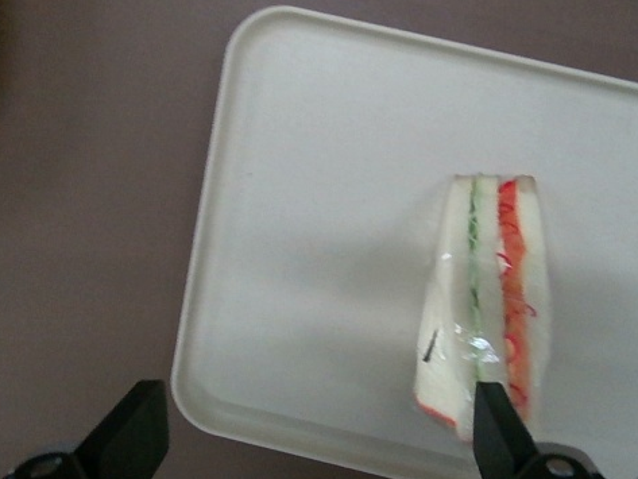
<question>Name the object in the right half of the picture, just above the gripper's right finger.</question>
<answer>It is a wrapped sandwich made with white bread.</answer>
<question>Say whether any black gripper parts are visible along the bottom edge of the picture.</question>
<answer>Yes, two black gripper fingers are visible along the bottom edge.</answer>
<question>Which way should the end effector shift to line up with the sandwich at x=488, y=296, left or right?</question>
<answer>Right.</answer>
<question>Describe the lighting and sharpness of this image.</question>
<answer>The image is dimly lit and slightly soft, with muted colours.</answer>
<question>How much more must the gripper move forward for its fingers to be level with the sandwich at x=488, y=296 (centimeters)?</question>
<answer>9.9 centimetres.</answer>
